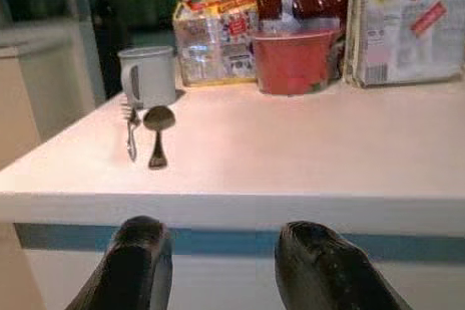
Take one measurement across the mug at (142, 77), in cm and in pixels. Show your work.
Physical size ~ 7.6 cm
Edge pixels: (121, 79), (173, 75)
Size in the image = sqrt((173 - 121)**2 + (79 - 75)**2) = 52 px
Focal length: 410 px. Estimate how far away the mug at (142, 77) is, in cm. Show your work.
Depth = focal length * physical size / size in the image = 410 * 7.6 / 52 = 59.9 cm
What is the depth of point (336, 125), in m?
0.451
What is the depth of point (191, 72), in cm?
70.8
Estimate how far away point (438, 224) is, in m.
0.297
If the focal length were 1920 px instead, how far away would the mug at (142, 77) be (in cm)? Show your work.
Depth = focal length * physical size / size in the image = 1920 * 7.6 / 52 = 280.6 cm
